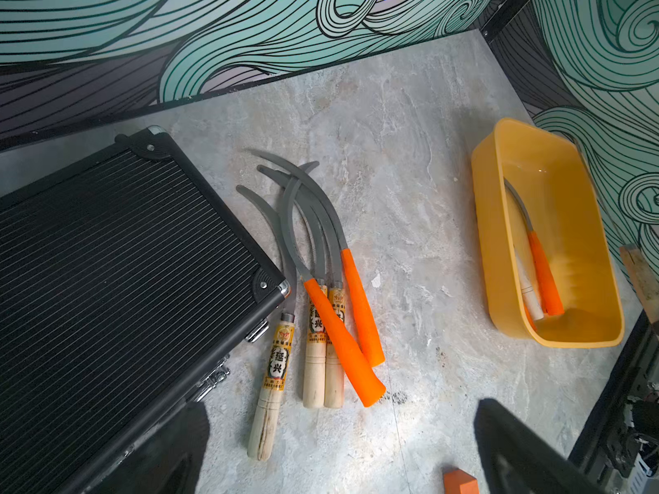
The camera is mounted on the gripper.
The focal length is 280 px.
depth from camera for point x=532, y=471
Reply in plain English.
65 millimeters or so.

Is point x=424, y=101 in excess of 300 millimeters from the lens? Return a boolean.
true

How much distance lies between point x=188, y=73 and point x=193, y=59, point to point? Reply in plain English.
~18 millimeters

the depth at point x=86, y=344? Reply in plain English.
The camera is 222 millimeters from point x=86, y=344.

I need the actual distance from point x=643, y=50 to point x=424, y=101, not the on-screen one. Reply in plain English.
I get 419 millimeters.

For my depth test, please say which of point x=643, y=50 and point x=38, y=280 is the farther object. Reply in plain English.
Point x=643, y=50 sits farther back.

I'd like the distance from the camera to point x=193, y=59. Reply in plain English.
Approximately 347 millimeters.

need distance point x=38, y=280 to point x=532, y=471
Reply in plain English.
317 millimeters

